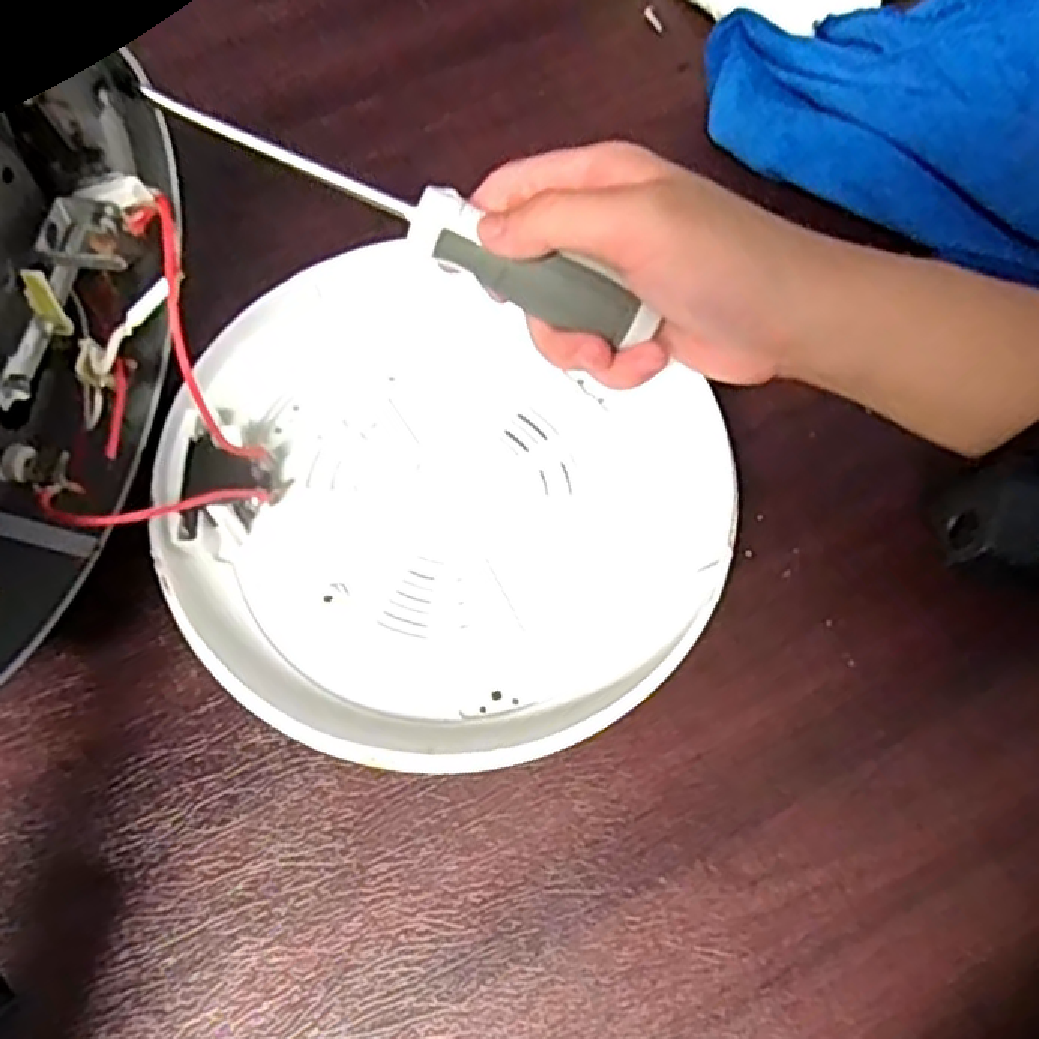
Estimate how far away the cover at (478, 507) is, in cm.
35.0
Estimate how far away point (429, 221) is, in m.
0.299
